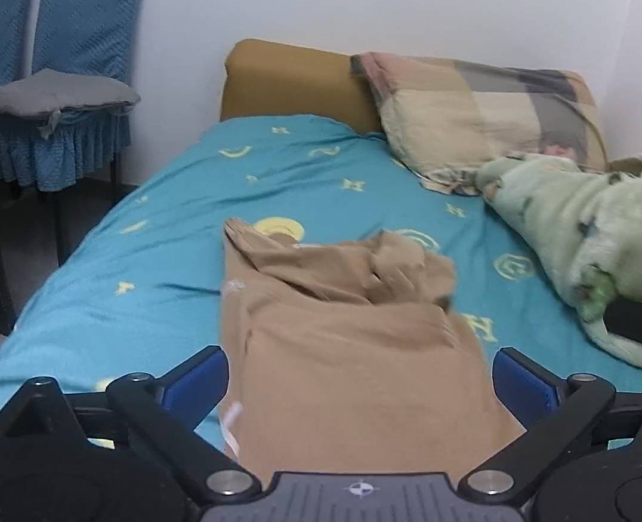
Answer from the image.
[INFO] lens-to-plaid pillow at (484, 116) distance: 37 in
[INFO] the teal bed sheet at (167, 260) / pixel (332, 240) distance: 9 in
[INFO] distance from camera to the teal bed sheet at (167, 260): 19 in
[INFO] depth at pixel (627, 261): 18 in
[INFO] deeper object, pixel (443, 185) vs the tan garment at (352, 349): pixel (443, 185)
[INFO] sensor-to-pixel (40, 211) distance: 50 in
